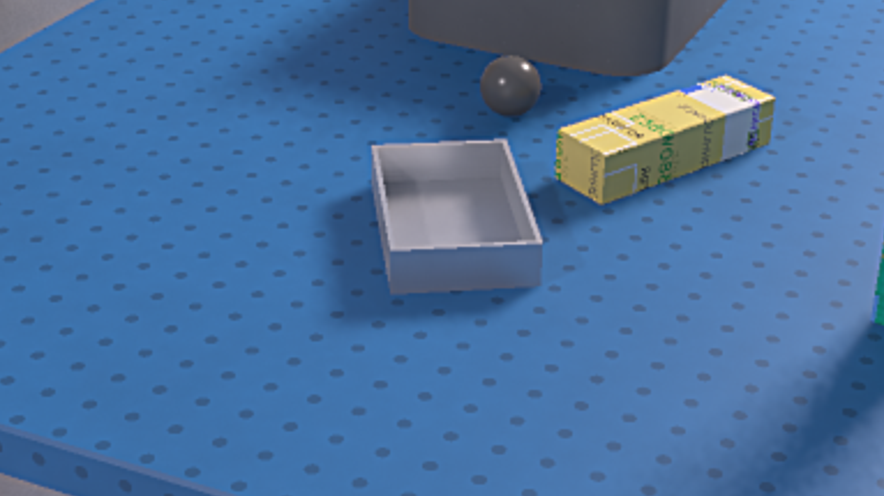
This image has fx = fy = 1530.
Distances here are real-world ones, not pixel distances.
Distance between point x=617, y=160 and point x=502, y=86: 121 mm
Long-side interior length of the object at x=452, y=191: 118 mm
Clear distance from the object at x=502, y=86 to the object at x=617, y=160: 68 mm
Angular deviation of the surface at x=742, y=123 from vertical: 1 degree
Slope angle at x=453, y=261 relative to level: 90 degrees
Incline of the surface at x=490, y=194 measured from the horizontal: 1 degree
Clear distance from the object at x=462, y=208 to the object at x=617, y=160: 30 mm
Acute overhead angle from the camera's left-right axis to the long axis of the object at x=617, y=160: 36 degrees
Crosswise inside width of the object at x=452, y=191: 75 mm
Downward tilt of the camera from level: 30 degrees
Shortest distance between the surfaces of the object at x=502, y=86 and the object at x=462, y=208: 73 mm
